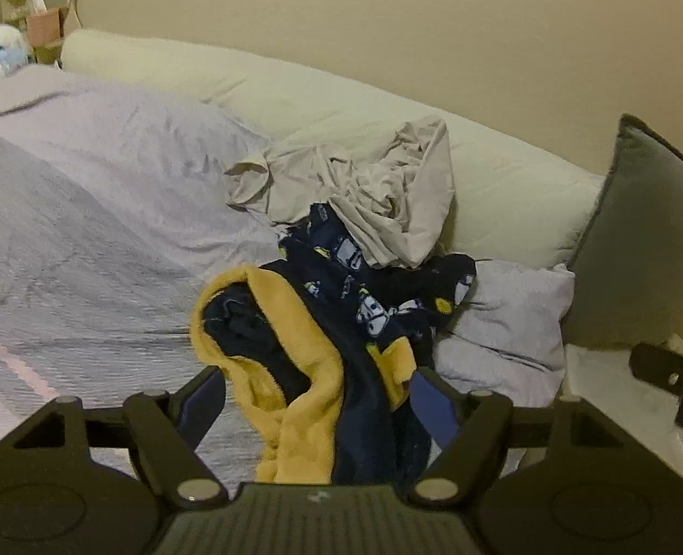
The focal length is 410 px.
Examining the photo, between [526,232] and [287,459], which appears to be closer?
[287,459]

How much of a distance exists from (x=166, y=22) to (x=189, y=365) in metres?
0.89

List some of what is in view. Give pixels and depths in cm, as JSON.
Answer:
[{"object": "lilac bedsheet", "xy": [55, 266], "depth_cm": 52.0}, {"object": "beige garment", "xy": [360, 195], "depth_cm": 59.8}, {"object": "navy fleece garment", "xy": [371, 298], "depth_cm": 52.7}]

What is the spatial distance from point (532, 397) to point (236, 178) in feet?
2.04

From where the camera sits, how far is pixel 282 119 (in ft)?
2.39

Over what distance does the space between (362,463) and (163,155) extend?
1.903 feet

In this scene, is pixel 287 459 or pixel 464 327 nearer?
pixel 287 459

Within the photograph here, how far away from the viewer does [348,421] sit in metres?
0.45

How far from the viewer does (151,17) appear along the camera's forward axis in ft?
2.74

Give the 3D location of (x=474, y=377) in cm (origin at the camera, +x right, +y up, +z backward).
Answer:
(20.5, -15.1, -58.5)

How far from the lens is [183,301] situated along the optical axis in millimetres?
583

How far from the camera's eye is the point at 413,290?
0.58 m

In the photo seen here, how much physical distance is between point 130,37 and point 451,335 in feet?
3.60

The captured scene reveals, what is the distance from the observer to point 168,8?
808mm

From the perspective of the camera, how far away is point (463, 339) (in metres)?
0.63

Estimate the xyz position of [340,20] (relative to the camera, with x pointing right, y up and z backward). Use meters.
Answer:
(0.003, 0.530, -0.712)

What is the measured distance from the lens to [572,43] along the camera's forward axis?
1.856 feet
